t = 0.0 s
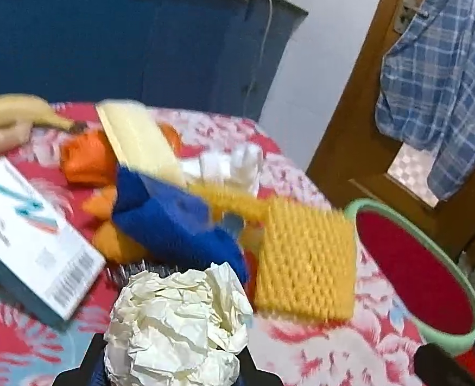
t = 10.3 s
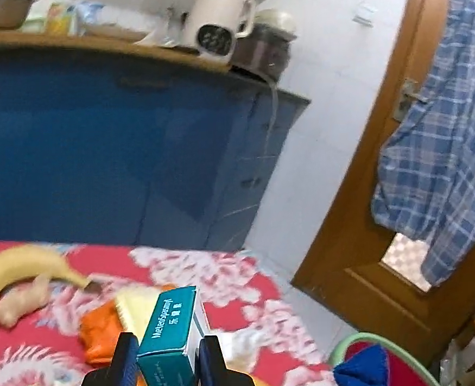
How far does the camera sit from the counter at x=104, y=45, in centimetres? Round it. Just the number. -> 50
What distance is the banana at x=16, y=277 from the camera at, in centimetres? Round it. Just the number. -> 29
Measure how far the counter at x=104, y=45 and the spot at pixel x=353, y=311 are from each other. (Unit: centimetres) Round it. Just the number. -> 139
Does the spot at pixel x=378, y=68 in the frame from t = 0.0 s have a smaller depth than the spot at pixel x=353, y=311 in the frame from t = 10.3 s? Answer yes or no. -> Yes.
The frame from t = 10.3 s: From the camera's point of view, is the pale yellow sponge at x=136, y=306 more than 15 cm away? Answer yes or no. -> Yes.
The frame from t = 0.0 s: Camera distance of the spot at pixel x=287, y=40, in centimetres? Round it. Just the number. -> 131
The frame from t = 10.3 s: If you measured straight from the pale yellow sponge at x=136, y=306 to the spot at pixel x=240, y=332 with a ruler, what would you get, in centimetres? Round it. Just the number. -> 10
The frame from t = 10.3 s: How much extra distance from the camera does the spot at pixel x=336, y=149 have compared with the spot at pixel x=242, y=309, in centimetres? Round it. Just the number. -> 94
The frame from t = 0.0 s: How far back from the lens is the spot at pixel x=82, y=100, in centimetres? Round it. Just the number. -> 65
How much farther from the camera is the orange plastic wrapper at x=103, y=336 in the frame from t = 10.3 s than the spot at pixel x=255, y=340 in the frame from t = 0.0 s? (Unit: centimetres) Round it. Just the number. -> 6
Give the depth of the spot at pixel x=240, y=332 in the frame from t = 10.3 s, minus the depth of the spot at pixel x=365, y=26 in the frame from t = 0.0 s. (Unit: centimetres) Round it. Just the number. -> -85
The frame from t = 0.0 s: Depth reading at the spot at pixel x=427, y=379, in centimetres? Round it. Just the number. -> 13
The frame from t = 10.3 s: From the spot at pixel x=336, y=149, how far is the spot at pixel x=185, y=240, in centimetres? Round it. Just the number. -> 72
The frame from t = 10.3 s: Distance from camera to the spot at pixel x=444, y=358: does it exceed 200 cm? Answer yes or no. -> No.
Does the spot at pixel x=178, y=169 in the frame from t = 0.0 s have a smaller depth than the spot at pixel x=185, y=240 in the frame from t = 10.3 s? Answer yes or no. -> Yes.
